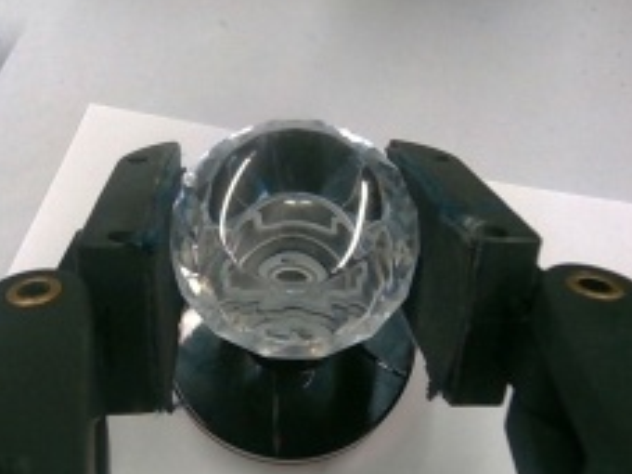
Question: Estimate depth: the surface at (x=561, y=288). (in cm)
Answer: Roughly 7.7 cm from the viewpoint.

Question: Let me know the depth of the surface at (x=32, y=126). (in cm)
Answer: Close to 16.3 cm.

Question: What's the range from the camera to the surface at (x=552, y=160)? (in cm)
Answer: It's roughly 16.6 cm from the lens.

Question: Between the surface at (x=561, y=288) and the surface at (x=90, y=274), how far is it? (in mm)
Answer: Approximately 59 mm.

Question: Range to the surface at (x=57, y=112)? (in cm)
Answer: It's 16.5 cm away.

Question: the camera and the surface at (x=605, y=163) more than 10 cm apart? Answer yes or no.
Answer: yes

